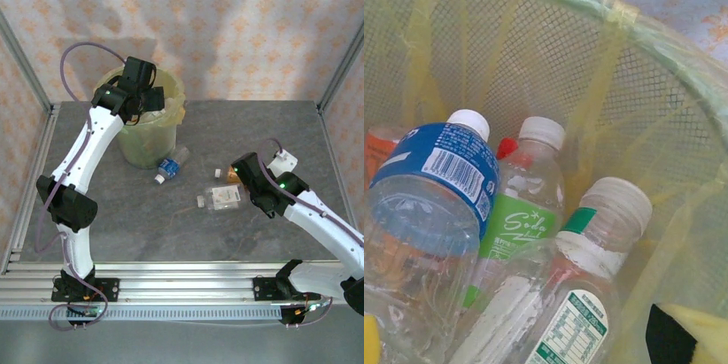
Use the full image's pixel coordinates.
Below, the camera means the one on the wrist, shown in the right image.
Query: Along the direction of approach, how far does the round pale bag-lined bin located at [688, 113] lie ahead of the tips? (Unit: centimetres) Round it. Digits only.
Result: 10
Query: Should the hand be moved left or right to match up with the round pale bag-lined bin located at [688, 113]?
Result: right
